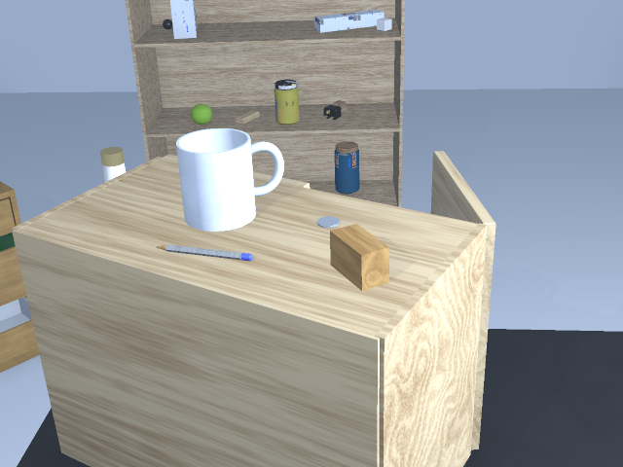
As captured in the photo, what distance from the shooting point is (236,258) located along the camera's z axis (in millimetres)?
773

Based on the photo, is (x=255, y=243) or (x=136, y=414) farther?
(x=136, y=414)

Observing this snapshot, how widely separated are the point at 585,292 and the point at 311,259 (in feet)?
8.068

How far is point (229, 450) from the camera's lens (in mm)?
808

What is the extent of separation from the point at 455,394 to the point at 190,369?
0.282m

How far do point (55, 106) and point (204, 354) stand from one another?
4.948m

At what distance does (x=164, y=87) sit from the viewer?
8.316 feet

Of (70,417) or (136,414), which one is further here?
(70,417)

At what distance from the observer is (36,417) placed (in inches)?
96.49

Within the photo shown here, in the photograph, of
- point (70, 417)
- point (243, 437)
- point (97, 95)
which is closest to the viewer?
point (243, 437)

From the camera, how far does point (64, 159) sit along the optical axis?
4.452 meters

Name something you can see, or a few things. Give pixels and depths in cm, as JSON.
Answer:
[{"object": "block", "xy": [359, 257], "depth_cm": 70.3}]

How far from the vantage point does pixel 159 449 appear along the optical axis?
873 millimetres

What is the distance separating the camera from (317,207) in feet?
2.881

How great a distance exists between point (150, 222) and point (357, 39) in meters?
1.470

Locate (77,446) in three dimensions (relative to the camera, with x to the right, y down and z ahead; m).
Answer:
(-0.280, 0.255, 0.961)

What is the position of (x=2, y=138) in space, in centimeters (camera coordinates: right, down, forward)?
(-184.9, -56.8, 479.8)

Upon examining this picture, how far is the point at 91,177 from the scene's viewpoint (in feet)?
13.756
